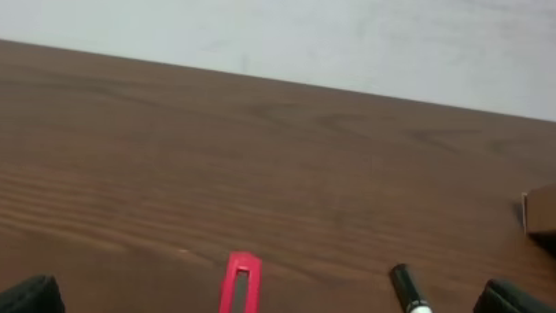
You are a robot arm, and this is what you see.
deeper of the spot at pixel (x=62, y=109) and the spot at pixel (x=446, y=35): the spot at pixel (x=446, y=35)
deeper of the spot at pixel (x=29, y=165) and the spot at pixel (x=287, y=136): the spot at pixel (x=287, y=136)
deeper of the spot at pixel (x=505, y=56) and the spot at pixel (x=439, y=260): the spot at pixel (x=505, y=56)
the spot at pixel (x=146, y=15) distance from lens: 0.59 m
